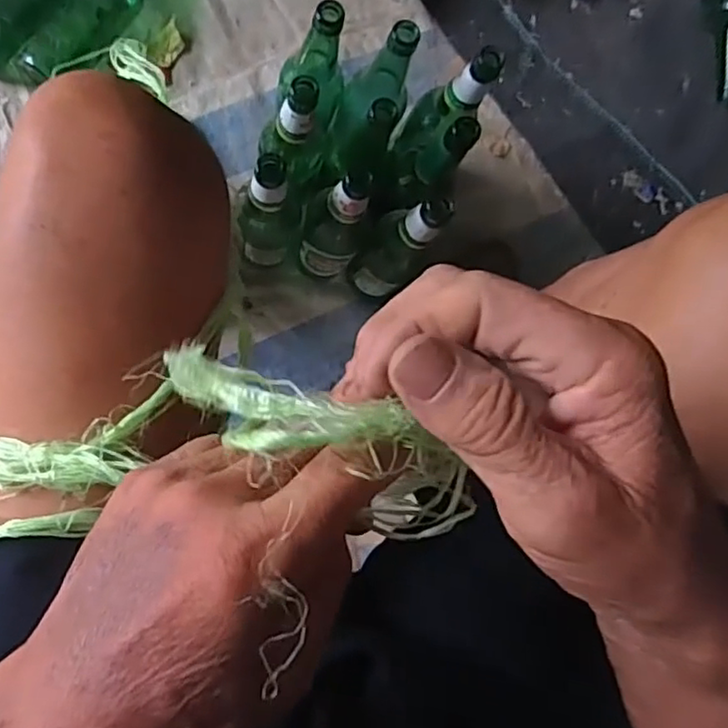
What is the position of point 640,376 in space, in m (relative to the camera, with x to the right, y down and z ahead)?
(0.078, 0.003, 0.194)

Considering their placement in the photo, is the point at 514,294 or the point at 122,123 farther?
the point at 122,123

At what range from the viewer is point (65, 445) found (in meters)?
0.26

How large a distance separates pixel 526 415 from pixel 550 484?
0.02 meters

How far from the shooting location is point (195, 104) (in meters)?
0.80

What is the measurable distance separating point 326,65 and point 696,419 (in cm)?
49.2

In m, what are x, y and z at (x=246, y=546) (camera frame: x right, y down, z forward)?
(-0.035, 0.051, 0.177)

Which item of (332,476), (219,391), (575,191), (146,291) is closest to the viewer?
(332,476)

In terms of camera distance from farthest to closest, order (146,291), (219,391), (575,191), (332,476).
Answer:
(575,191) → (146,291) → (219,391) → (332,476)

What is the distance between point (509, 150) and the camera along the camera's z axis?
90.7 centimetres

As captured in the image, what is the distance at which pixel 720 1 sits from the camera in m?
1.00

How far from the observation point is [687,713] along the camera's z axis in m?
0.24

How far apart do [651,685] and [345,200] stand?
44.0 cm

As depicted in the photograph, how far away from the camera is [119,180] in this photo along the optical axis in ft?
0.83

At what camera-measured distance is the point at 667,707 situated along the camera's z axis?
251 millimetres

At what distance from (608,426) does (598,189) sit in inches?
32.44

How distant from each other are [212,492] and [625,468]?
0.12m

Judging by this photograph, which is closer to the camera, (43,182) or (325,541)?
(325,541)

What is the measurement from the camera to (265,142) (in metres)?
0.65

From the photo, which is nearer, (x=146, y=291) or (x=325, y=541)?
(x=325, y=541)

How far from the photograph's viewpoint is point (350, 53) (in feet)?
2.86

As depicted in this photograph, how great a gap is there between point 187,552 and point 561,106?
932mm

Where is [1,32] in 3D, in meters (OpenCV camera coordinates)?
(-0.462, -0.420, 0.744)
